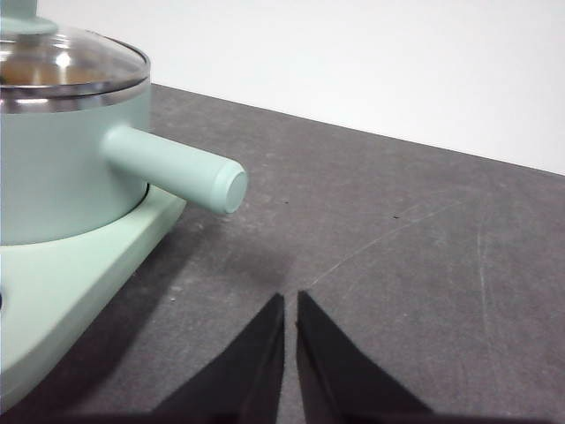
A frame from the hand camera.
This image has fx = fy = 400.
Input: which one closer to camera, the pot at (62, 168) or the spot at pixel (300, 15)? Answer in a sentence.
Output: Of the two, the pot at (62, 168) and the spot at pixel (300, 15), the one nearest the camera is the pot at (62, 168).
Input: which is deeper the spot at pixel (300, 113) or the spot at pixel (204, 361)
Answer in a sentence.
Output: Of the spot at pixel (300, 113) and the spot at pixel (204, 361), the one sitting further away is the spot at pixel (300, 113).
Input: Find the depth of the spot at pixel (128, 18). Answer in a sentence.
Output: By my estimate, the spot at pixel (128, 18) is 69.5 centimeters from the camera.
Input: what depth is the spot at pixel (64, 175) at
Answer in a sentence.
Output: In camera coordinates, the spot at pixel (64, 175) has a depth of 22.4 centimeters.
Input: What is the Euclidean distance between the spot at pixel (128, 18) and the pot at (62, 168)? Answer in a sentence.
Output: The straight-line distance between the spot at pixel (128, 18) and the pot at (62, 168) is 58.7 centimeters.
